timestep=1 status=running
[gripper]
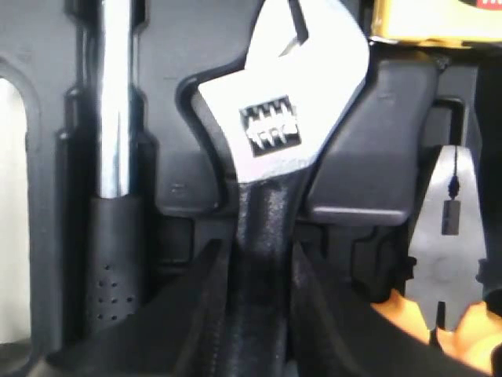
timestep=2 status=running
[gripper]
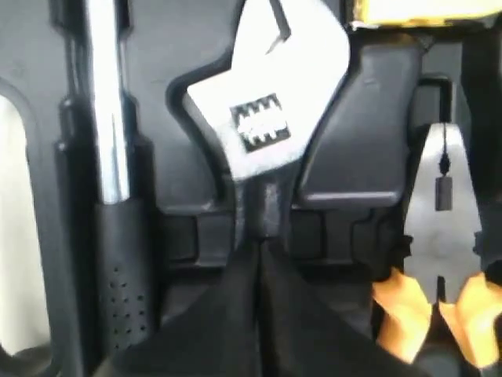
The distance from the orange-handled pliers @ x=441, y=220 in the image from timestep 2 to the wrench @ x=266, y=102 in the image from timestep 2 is 3 inches.
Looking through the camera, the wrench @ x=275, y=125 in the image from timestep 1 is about 4 inches away.
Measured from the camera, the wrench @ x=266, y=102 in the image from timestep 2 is 5 inches away.
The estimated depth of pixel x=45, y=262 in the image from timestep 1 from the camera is 5 inches.
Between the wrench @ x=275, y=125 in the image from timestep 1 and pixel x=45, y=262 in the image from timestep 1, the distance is 3 inches.
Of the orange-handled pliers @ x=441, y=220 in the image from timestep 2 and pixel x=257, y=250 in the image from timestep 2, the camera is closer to pixel x=257, y=250 in the image from timestep 2.
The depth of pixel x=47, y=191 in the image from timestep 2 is 5 inches.
